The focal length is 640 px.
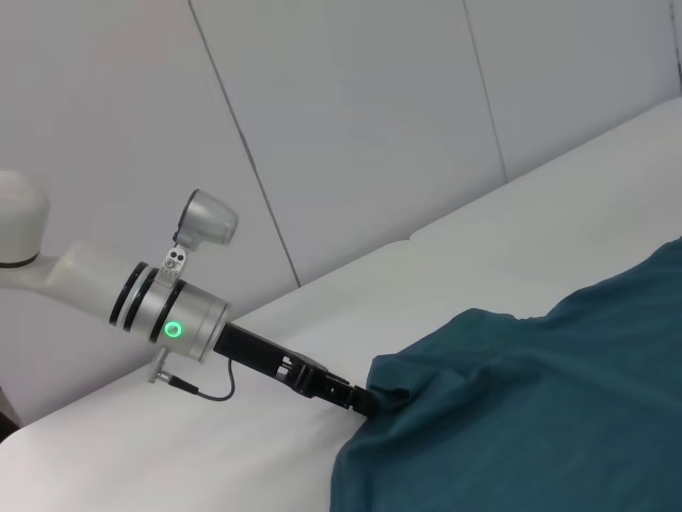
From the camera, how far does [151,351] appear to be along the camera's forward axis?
89.2 centimetres

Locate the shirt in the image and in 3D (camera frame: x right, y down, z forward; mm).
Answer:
(533, 428), at (139, 127, 486)

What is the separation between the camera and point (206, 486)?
57.5 cm

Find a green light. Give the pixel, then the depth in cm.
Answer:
[172, 330], 50.9 cm

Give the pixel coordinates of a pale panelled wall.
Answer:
[352,128]

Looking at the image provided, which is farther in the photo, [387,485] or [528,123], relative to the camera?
[528,123]

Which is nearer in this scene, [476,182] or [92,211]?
[92,211]

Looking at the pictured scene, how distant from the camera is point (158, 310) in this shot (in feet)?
1.656

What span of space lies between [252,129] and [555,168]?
49.7cm

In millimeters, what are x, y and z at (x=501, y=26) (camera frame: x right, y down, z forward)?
(238, -357, 1002)

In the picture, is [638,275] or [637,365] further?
[638,275]

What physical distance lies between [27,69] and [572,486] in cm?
71.4

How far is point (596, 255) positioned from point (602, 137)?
1.529 feet

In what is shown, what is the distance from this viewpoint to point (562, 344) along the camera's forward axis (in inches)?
22.43

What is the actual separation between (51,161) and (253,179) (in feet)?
0.825

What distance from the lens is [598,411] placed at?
480 mm

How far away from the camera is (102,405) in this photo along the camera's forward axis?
0.804 m

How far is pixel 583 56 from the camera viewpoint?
1079 millimetres

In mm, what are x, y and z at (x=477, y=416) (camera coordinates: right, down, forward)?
(105, 126, 518)

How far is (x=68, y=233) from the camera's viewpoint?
81.7cm
